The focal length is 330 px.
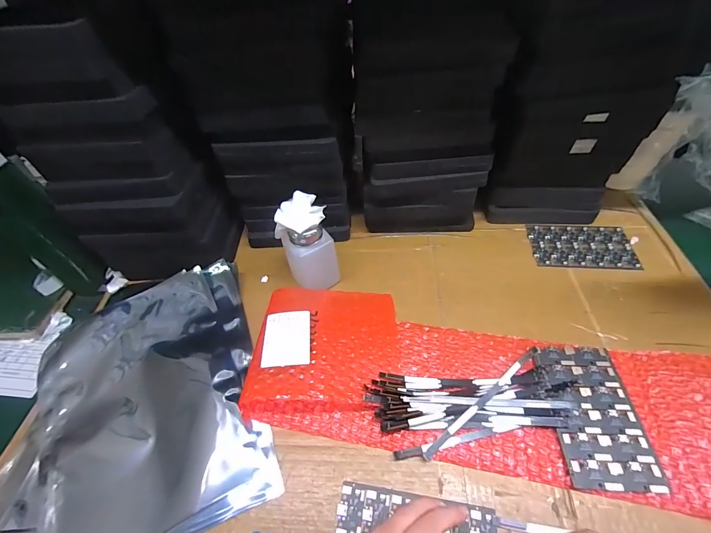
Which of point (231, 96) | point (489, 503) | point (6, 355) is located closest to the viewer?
point (489, 503)

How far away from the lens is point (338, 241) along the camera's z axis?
494mm

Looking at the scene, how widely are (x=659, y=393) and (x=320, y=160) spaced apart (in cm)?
43.4

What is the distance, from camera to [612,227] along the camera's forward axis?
0.486 meters

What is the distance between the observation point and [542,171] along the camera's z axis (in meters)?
0.444

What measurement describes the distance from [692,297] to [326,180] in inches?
18.25

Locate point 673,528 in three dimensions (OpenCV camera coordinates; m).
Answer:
(0.259, 0.213, 0.271)

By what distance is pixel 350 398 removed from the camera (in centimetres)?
33.2

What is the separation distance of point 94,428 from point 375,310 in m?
0.333

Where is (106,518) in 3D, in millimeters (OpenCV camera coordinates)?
(-223, 226, 298)

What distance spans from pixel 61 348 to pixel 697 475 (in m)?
0.664

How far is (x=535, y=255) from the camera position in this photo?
464 millimetres

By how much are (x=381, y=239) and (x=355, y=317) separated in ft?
0.490

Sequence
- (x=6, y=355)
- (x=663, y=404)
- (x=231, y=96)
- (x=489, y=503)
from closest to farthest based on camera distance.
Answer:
(x=489, y=503), (x=663, y=404), (x=231, y=96), (x=6, y=355)

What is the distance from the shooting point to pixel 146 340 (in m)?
0.419

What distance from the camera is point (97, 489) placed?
1.030ft

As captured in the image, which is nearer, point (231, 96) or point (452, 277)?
point (231, 96)

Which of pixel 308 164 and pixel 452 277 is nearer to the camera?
pixel 308 164

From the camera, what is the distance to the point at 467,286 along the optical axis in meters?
0.445

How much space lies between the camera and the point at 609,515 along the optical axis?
27.8cm

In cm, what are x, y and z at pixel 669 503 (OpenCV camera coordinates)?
(26.4, 19.9, 27.9)

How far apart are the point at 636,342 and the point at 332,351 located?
0.342 m

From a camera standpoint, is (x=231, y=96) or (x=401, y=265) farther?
(x=401, y=265)
